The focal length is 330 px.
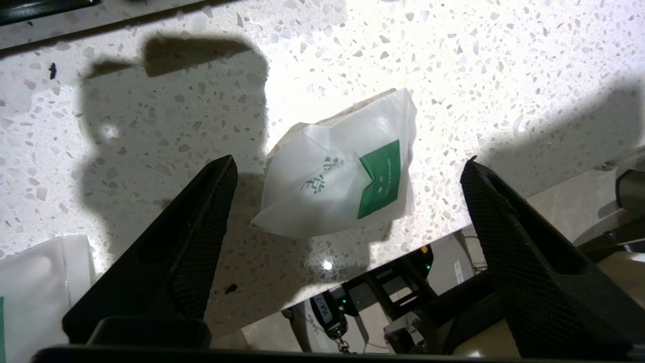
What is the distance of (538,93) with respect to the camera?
0.182m

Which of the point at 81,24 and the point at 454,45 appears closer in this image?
the point at 81,24

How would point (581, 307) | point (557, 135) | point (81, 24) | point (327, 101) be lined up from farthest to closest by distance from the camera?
point (557, 135), point (327, 101), point (81, 24), point (581, 307)

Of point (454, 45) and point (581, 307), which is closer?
point (581, 307)

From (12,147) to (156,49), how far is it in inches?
2.67

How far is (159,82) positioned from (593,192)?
1763mm

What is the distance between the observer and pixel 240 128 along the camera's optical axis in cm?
14.8

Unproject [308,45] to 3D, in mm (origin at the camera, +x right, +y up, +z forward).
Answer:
(-7, 63, 147)

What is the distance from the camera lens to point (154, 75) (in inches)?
5.27

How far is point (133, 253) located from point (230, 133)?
0.274 ft

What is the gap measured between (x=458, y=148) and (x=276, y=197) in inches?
4.14

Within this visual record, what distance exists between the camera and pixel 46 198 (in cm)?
13.5

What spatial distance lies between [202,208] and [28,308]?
9.8 centimetres

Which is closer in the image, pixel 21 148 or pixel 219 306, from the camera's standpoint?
pixel 21 148

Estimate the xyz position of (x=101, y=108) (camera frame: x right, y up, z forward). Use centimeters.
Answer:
(-9.0, 3.2, 13.2)

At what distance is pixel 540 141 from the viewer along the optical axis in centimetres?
19.2

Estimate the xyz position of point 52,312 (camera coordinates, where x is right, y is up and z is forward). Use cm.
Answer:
(-10.8, -5.0, 12.9)

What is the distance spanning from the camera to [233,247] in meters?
0.161

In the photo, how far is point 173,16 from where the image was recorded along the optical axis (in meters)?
0.131

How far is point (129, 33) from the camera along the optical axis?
0.128 m

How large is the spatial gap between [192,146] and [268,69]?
0.157 feet

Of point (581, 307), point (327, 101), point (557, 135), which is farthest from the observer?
point (557, 135)

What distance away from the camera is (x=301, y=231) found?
0.453 feet
